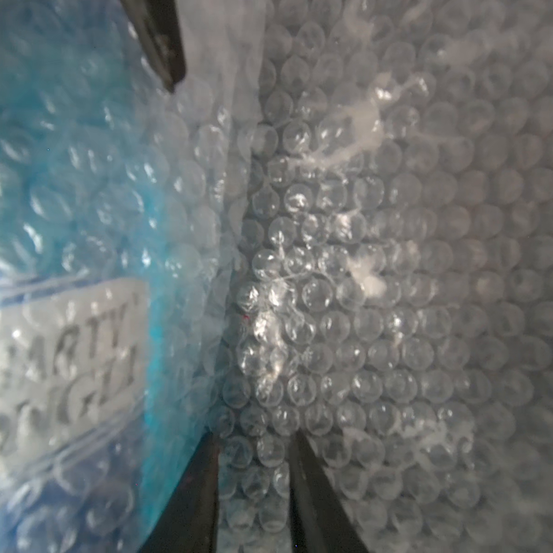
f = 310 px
(1) Left of the end effector or right of it, where's the bubble wrap at x=468, y=323?
Solution: Right.
(2) How far vertically does the bubble wrap at x=468, y=323 sit from the gripper's forward line, in the gripper's own frame, in cm?
Solution: Up: 3.1cm.
(3) How much more forward travel do the fingers need to be level with the bubble wrap at x=468, y=323, in cm?
Solution: Approx. 2.3cm.
